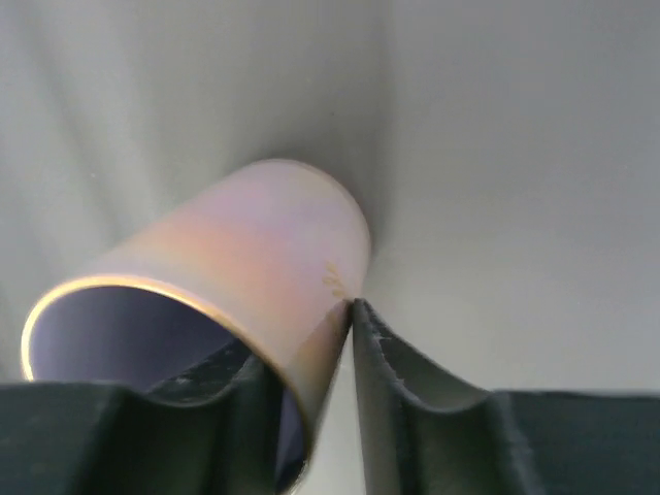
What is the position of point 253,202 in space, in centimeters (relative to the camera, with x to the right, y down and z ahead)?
(-2.4, -1.5, 12.8)

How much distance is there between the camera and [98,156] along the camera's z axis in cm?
21.8

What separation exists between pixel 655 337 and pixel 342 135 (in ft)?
0.553

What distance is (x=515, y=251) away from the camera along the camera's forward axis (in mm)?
182

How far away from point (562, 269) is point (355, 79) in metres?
0.124

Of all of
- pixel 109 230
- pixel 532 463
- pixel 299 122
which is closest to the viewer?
pixel 532 463

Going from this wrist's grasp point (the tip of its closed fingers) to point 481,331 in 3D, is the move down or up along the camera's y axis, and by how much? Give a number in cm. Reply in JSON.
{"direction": "down", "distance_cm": 2.0}

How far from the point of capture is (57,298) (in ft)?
0.331

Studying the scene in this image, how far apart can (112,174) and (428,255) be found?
0.175m

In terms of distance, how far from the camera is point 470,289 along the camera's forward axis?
195 mm

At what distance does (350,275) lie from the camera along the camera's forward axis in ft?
0.482

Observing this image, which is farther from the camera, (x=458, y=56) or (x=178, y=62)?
(x=178, y=62)

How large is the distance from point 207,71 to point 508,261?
163 mm

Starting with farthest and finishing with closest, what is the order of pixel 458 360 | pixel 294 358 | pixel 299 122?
pixel 458 360 → pixel 299 122 → pixel 294 358

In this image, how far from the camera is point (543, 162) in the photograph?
0.164 m

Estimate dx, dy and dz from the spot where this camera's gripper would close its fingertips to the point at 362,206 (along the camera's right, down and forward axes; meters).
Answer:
(0.019, -0.041, 0.043)

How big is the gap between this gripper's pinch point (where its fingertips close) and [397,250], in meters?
0.063

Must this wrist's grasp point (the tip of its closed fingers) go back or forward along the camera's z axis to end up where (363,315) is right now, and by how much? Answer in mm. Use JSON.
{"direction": "back", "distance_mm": 26}

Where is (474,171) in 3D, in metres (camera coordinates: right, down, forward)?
(0.062, -0.034, 0.172)

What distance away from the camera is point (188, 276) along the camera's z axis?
91 millimetres

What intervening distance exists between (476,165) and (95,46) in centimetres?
18.8

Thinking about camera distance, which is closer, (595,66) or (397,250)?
(595,66)

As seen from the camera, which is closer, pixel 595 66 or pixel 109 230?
pixel 595 66

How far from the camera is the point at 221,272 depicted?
0.312 ft

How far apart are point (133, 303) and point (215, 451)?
0.099 m

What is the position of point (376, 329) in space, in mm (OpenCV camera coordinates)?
(13, 21, 110)

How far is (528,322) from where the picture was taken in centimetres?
19.4
